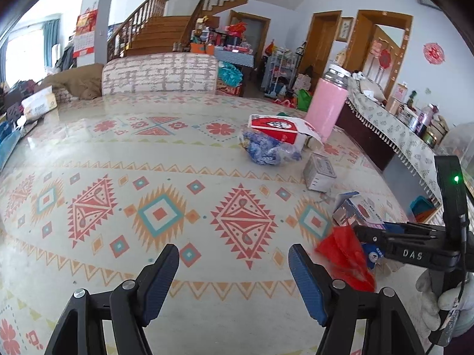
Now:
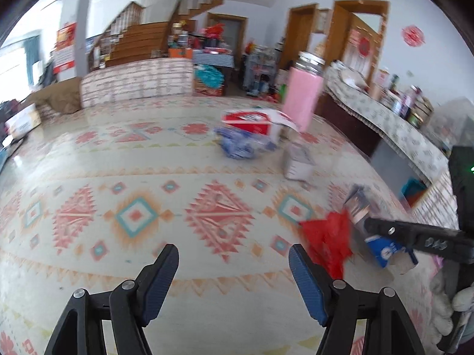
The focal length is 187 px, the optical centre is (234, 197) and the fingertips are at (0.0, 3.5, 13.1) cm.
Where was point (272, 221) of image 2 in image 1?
[293, 230]
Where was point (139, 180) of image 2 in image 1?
[163, 176]
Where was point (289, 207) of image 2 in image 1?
[309, 218]
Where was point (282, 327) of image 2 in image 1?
[297, 333]
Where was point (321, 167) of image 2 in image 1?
[340, 180]
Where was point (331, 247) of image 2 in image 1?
[347, 260]
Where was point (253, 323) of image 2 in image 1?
[272, 328]
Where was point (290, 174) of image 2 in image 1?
[313, 185]
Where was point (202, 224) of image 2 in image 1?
[228, 228]
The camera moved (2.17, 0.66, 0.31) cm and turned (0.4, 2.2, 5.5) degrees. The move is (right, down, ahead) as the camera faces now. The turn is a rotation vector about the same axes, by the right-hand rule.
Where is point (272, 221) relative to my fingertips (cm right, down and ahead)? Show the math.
Match in image 1: (293, 230)
Lens distortion: too large to triangulate
Estimated depth ≈ 20.5 cm
Right of the camera = (x - centre x) · depth / focal length = (272 - 234) · 20.5 / 187 = 4.2 cm
Down from the camera = (y - centre y) · depth / focal length = (221 - 197) · 20.5 / 187 = 2.6 cm
From the fingertips = (right, down, depth) - fingertips = (4.2, 2.6, 20.5) - (0.0, 3.5, 13.1) = (4.2, -0.9, 7.4) cm
Between the fingers? no
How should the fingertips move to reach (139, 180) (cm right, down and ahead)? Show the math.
Match in image 1: (163, 176)
Lens distortion: too large to triangulate
Estimated depth ≈ 22.2 cm
Right of the camera ≈ -12.4 cm
Down from the camera ≈ -2.3 cm
From the fingertips = (right, down, depth) - fingertips = (-12.4, -2.3, 22.2) - (0.0, 3.5, 13.1) = (-12.4, -5.8, 9.1) cm
Between the fingers? no
